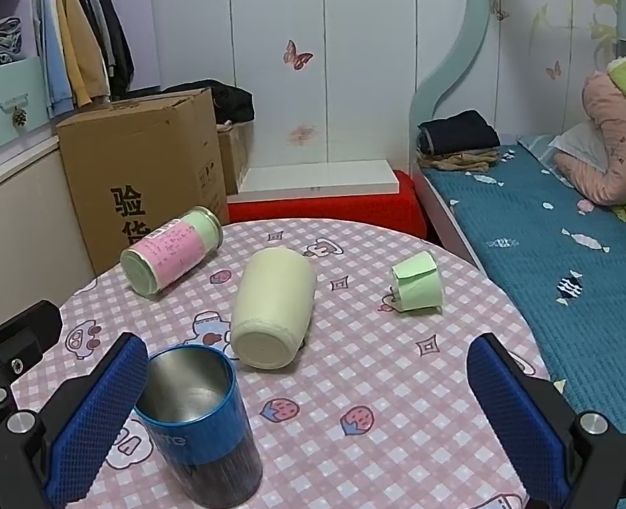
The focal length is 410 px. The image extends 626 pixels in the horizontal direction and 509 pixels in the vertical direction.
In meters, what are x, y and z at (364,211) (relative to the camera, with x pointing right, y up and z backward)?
(0.194, 0.161, -1.547)

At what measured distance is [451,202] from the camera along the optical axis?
134.5cm

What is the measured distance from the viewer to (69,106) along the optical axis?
3.766 feet

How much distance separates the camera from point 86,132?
1049mm

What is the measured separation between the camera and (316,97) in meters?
1.71

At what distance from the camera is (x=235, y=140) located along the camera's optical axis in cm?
155.8

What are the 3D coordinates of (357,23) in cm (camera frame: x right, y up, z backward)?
(19.3, 97.0, -153.7)

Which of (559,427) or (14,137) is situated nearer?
(559,427)

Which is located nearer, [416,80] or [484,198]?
[484,198]

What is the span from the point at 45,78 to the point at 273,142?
1033 mm

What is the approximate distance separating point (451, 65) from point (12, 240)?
1775mm

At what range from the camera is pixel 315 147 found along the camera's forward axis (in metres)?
1.82

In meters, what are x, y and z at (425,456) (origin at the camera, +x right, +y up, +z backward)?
(0.087, -0.159, -0.285)

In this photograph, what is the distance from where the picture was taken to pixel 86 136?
105.5 cm

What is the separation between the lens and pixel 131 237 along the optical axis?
1.24 meters

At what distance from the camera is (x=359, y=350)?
15.67 inches

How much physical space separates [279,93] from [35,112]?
1.02 meters

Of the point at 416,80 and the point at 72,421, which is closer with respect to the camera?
the point at 72,421

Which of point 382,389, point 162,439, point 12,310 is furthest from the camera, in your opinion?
point 12,310

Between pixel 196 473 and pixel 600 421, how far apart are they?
0.756 ft

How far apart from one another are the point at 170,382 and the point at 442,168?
1510mm

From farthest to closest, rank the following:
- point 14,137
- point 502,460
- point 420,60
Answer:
point 420,60 → point 14,137 → point 502,460

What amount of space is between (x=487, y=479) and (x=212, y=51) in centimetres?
178.7
